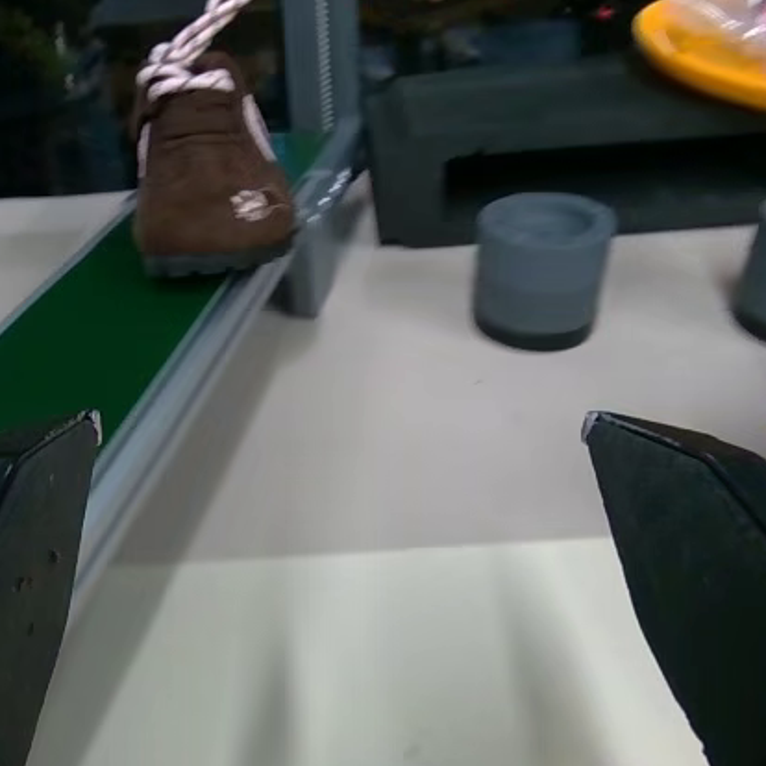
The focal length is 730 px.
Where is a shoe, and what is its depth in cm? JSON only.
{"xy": [213, 191], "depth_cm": 30.0}
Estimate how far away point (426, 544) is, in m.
0.273
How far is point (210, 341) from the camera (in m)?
0.267
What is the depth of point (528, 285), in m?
0.346
